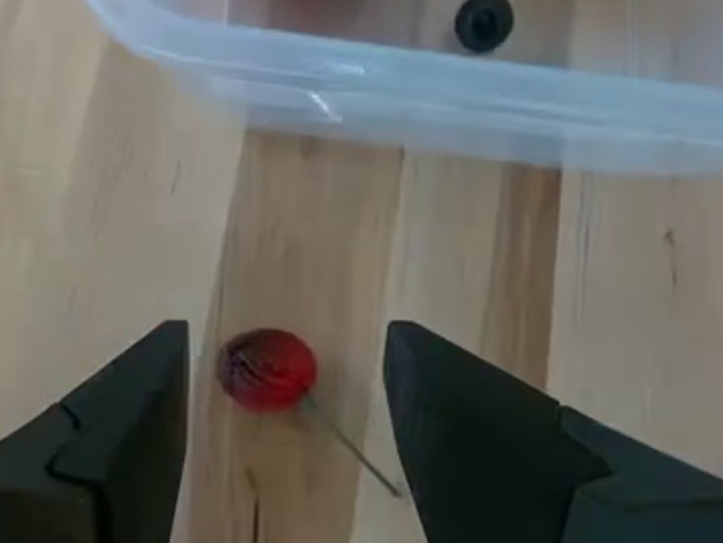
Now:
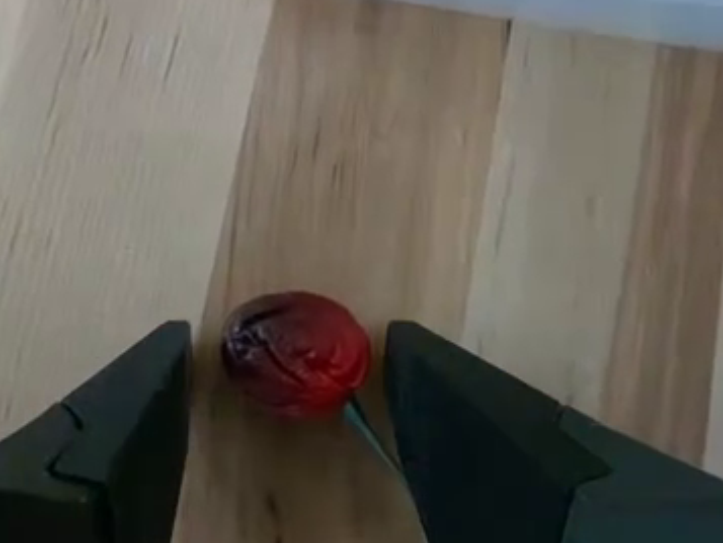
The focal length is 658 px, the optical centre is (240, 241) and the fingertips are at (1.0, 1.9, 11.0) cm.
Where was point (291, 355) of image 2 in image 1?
[262, 368]
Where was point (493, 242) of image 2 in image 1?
[398, 288]
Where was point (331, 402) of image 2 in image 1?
[291, 397]
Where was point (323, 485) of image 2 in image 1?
[285, 459]
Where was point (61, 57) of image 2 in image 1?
[101, 179]
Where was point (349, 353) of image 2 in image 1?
[302, 365]
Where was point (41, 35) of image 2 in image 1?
[88, 163]
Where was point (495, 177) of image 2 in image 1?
[397, 247]
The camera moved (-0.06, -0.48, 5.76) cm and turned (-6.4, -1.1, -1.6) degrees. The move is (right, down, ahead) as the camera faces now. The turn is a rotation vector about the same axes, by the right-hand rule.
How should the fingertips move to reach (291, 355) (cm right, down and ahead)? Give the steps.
Same point in image 1: (262, 368)
Lens distortion: small
Without the rotation = (262, 368) rotated by (6.4, 1.1, 1.6) degrees = (272, 294)
Disparity in y = 294 - 355 = -61 px
Pixels from centre = 294 - 241 = 53 px
Depth = (focal length * move down - pixels from centre * move ahead) / disparity = (658 * (-0.48) - 53 * 5.76) / (-61) = (-315.84 - 305.28) / (-61) = -621.12 / (-61) = 10.2 cm
Right of the camera = (x - centre x) * depth / focal length = (291 - 240) * 10.2 / 658 = 0.8 cm
Down from the camera = (y - centre y) * depth / focal length = (355 - 241) * 10.2 / 658 = 1.8 cm
Offset = (right, down, depth) - fingertips = (0.8, 1.8, 10.2) - (1.0, 1.9, 11.0) = (-0.2, -0.1, -0.8) cm
Between the fingers? yes
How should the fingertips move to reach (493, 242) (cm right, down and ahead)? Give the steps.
Same point in image 1: (398, 288)
Lens distortion: small
Without the rotation = (398, 288) rotated by (6.4, 1.1, 1.6) degrees = (411, 219)
Disparity in x = 411 - 493 = -82 px
Pixels from centre = 411 - 240 = 171 px
Depth = (focal length * move right - pixels from centre * move ahead) / disparity = (658 * (-0.06) - 171 * 5.76) / (-82) = (-39.48 - 984.96) / (-82) = -1024.44 / (-82) = 12.5 cm
Right of the camera = (x - centre x) * depth / focal length = (493 - 240) * 12.5 / 658 = 4.8 cm
Down from the camera = (y - centre y) * depth / focal length = (242 - 241) * 12.5 / 658 = 0.0 cm
Offset = (right, down, depth) - fingertips = (4.8, 0.0, 12.5) - (1.0, 1.9, 11.0) = (3.8, -1.9, 1.5) cm
Between the fingers? no
